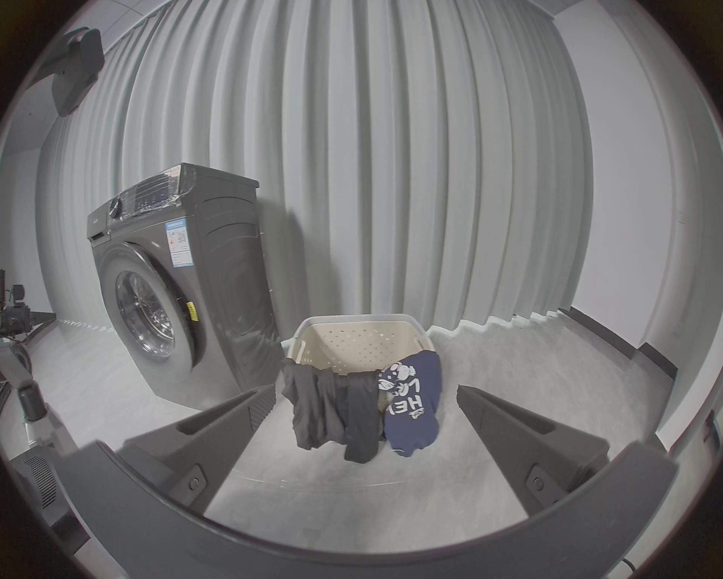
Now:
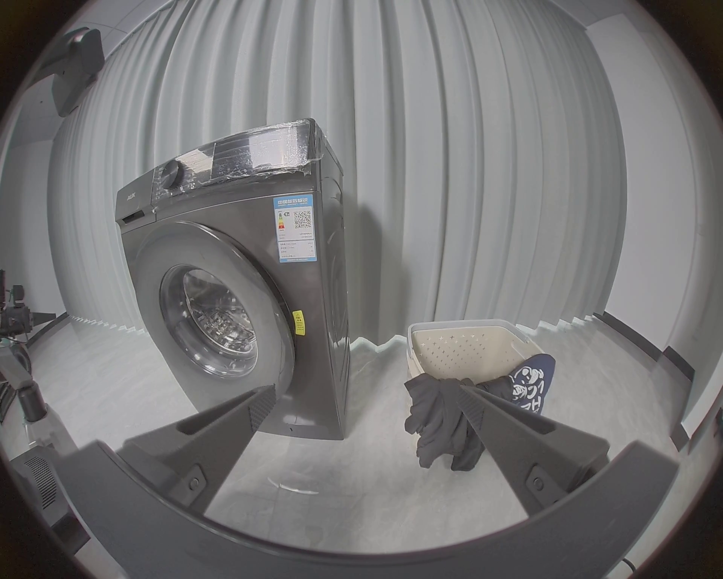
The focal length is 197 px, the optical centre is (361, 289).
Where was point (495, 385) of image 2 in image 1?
[359, 377]
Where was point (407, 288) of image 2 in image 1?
[337, 286]
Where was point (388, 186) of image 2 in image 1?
[307, 191]
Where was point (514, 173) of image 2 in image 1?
[443, 167]
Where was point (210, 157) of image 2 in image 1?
[134, 196]
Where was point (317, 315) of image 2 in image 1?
[201, 308]
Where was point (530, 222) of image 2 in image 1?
[465, 216]
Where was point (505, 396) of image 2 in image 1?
[368, 389]
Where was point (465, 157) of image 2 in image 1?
[385, 157]
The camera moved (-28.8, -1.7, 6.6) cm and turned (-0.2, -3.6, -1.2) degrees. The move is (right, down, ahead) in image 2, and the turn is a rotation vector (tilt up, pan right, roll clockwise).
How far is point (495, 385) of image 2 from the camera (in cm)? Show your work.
In image 1: (359, 377)
Lens distortion: too large to triangulate
Depth ≈ 36.8 cm
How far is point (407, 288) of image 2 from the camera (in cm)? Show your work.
In image 1: (337, 286)
Lens distortion: small
With the camera's turn undone = (337, 286) rotated by (0.2, 3.6, 1.2) degrees = (350, 285)
Disparity in x = 350 - 407 = -57 px
Pixels from centre = 350 - 361 = -11 px
Depth = (focal length * move right - pixels from centre * move ahead) / disparity = (197 * (-28.8) - (-11) * 6.6) / (-57) = (-5673.6 - (-72.6)) / (-57) = -5601 / (-57) = 98.3 cm
